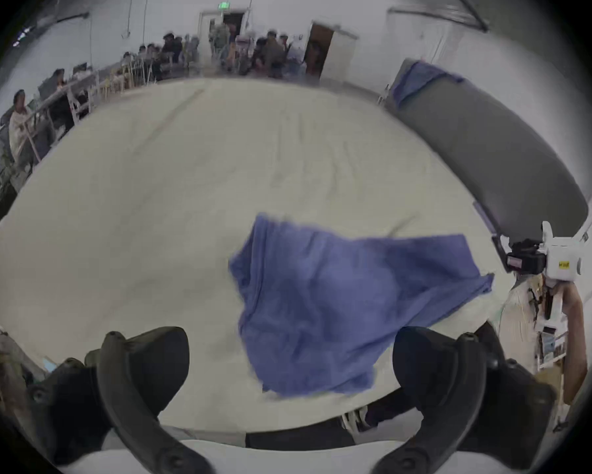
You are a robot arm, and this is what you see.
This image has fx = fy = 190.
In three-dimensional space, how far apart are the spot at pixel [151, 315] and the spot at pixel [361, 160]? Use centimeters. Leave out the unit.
57.8
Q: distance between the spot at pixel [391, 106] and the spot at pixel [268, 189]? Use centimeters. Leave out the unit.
136.8
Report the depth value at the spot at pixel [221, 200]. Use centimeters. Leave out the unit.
29.6
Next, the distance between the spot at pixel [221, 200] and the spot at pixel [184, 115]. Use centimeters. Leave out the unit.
43.4
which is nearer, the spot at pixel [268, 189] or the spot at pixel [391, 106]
spot at pixel [268, 189]
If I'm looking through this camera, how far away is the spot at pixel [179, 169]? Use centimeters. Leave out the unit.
31.6
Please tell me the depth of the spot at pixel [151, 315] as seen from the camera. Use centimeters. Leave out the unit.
17.6
